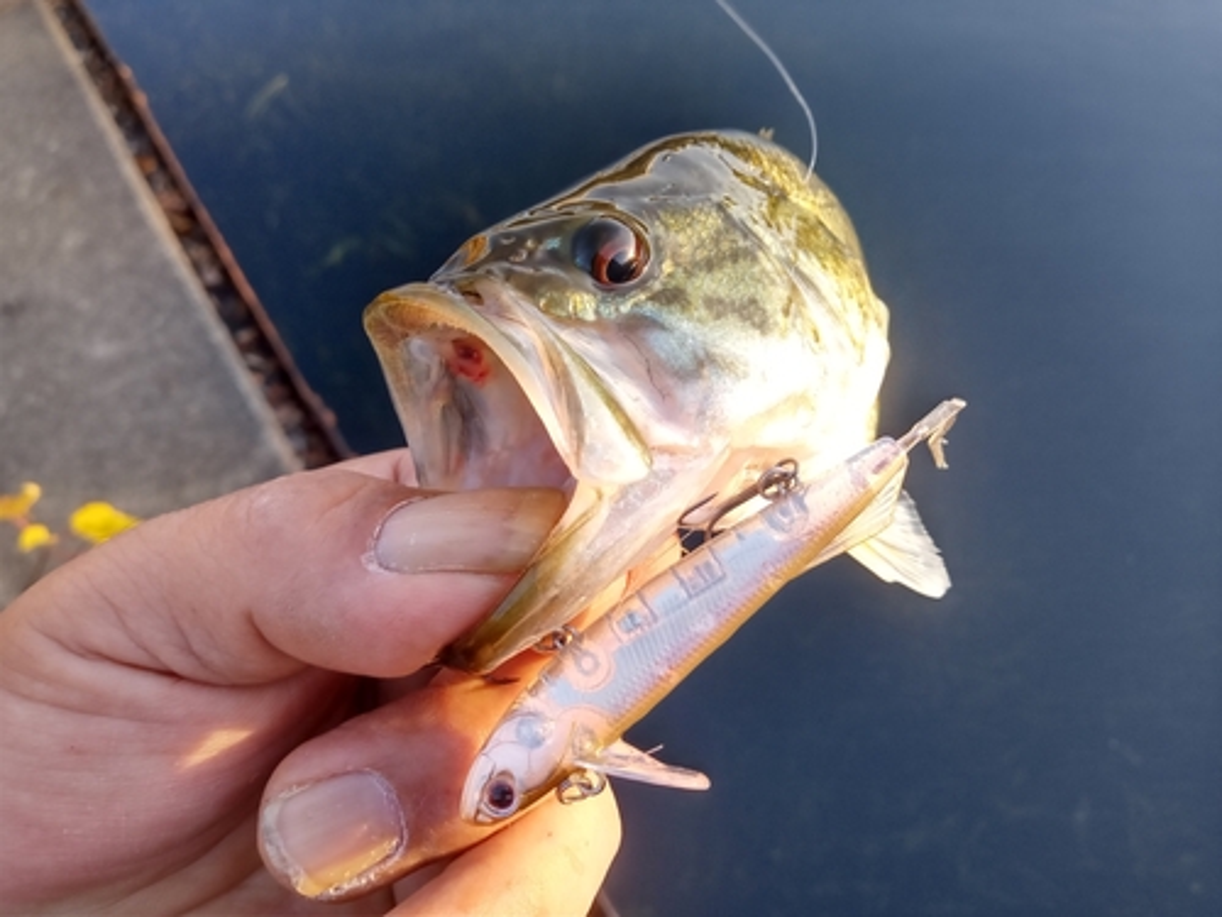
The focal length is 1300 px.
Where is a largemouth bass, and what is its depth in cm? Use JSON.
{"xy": [643, 363], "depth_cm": 18.0}
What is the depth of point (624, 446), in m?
0.167
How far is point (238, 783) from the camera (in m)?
0.225
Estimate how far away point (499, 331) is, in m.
0.166
